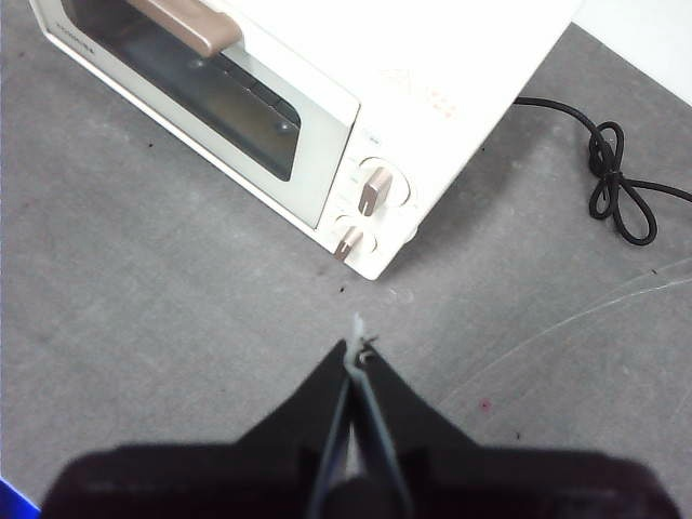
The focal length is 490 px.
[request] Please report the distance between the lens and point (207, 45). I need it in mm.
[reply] 264
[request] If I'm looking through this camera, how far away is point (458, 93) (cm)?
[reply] 27.6
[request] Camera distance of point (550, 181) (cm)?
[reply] 54.5
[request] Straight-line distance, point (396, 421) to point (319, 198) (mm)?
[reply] 293
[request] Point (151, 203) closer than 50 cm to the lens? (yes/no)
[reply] Yes
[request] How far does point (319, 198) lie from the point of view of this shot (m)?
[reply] 0.368
